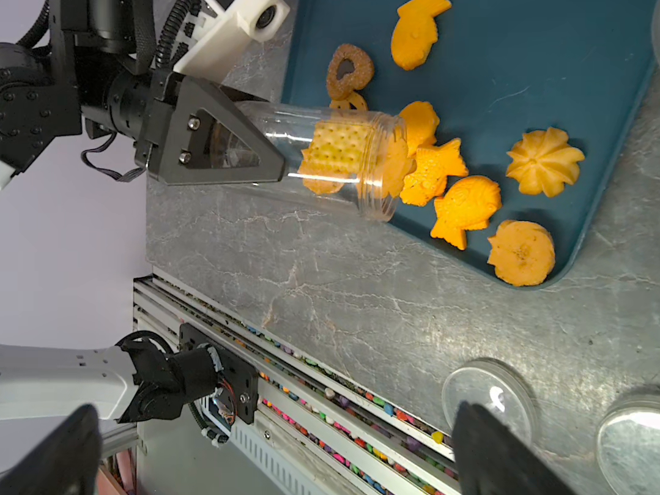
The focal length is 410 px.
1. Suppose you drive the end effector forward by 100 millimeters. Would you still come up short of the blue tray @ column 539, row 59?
yep
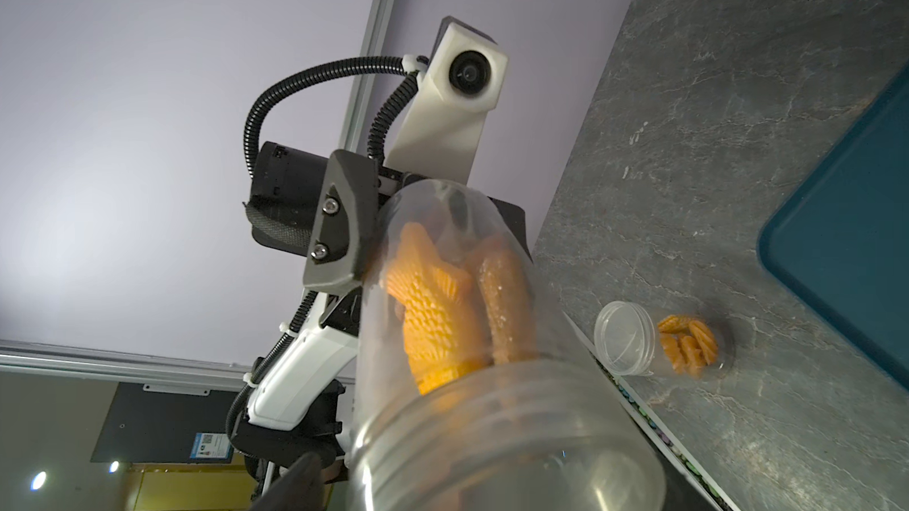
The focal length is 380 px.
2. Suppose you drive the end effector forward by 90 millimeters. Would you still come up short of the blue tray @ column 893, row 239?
yep
